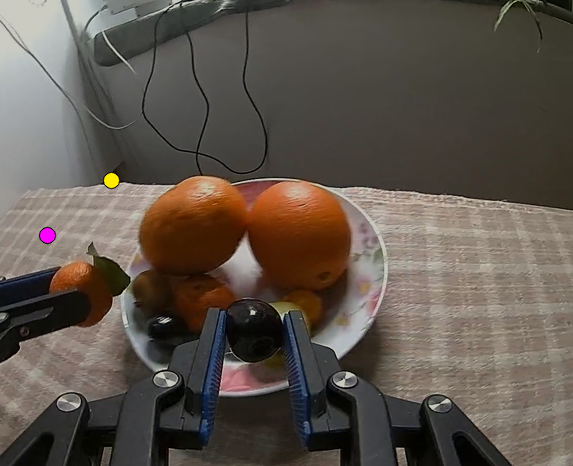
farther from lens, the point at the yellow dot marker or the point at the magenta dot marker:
The point at the yellow dot marker
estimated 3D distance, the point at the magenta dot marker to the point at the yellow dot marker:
0.413 metres
